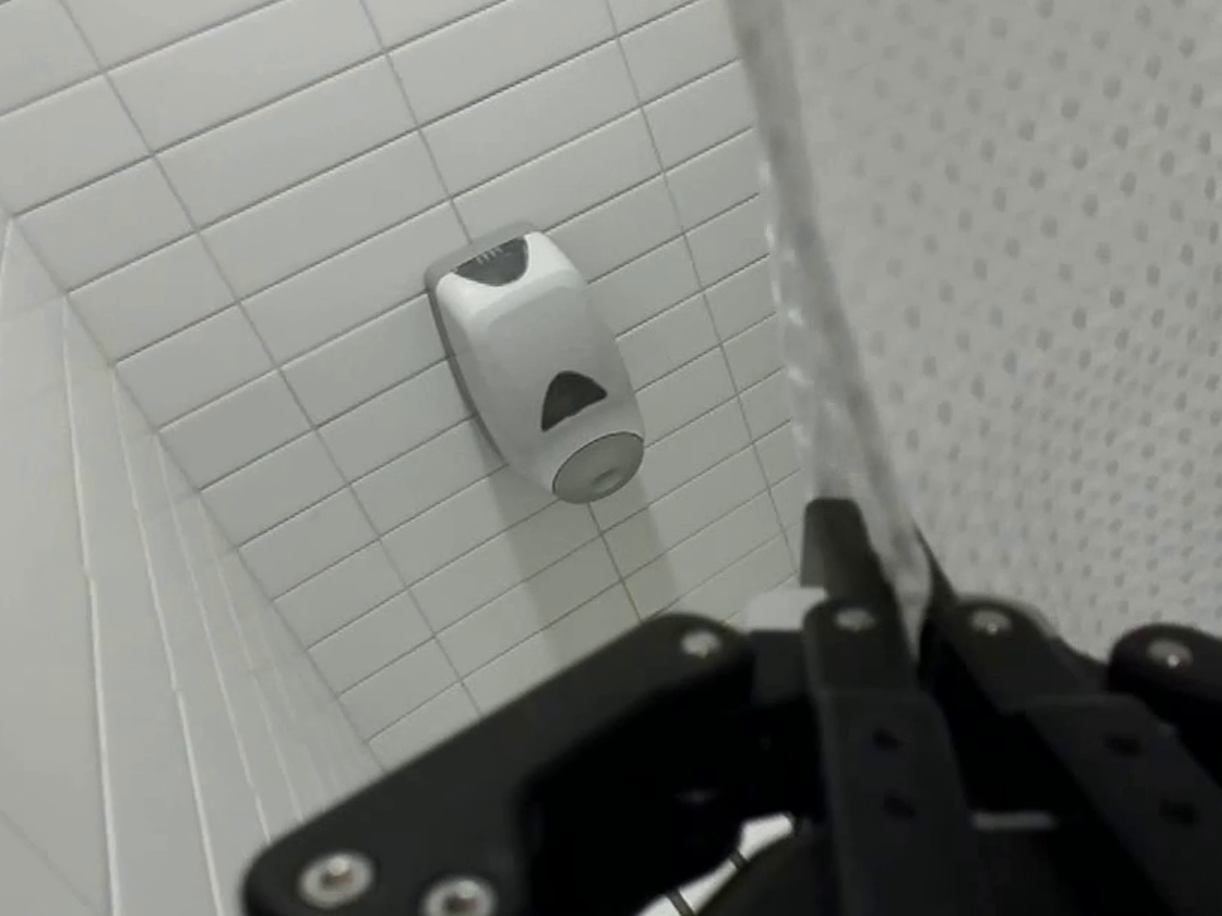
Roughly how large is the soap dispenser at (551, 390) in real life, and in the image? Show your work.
Actual span ≈ 31.7 cm
Edges: (478, 242), (605, 497)
Apparent span = √((605 - 478)² + (497 - 242)²) = 285 px
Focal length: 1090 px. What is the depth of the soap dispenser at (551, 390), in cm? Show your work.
Depth = focal length · actual span / apparent span = 1090 · 31.7 / 285 = 121.2 cm
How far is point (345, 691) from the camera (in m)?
1.317
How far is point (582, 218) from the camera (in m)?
1.200
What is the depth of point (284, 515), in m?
1.191
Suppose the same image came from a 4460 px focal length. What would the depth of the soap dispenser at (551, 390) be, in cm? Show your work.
Depth = focal length · actual span / apparent span = 4460 · 31.7 / 285 = 496.1 cm
